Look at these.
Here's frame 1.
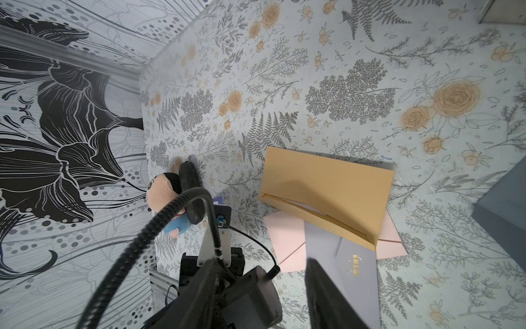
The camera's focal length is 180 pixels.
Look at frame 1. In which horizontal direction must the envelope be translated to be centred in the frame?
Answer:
left
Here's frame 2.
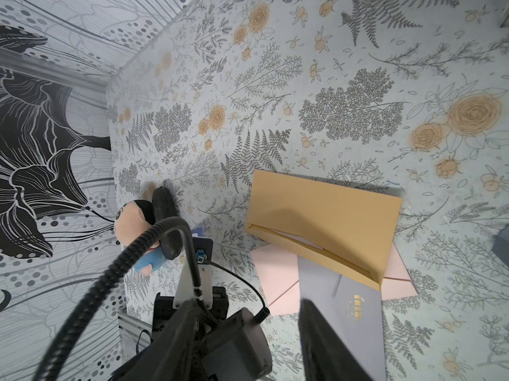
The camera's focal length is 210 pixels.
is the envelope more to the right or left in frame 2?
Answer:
right
